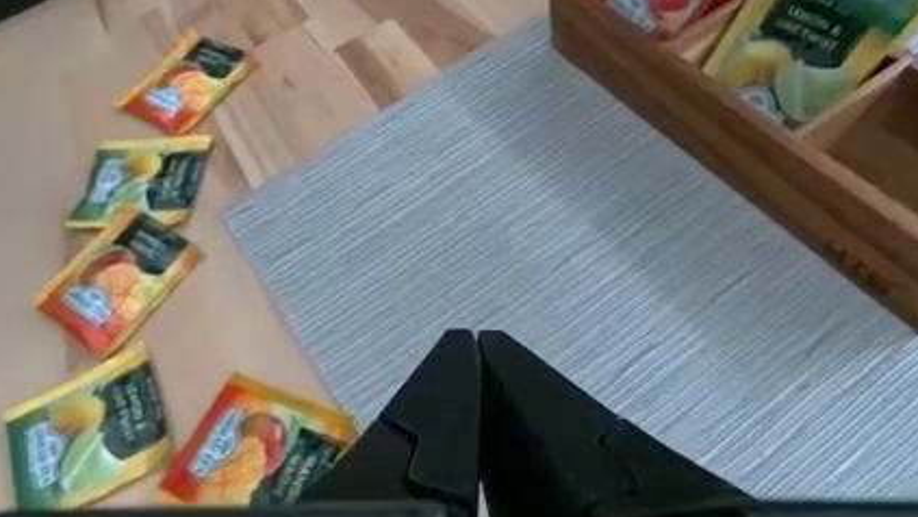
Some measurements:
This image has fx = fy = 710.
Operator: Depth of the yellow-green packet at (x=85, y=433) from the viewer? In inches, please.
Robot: About 13.1 inches
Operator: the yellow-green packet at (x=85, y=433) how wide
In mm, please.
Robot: About 76 millimetres
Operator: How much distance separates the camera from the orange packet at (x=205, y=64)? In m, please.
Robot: About 0.474 metres
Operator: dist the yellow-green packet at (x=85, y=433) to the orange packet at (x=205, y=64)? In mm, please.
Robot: About 253 millimetres
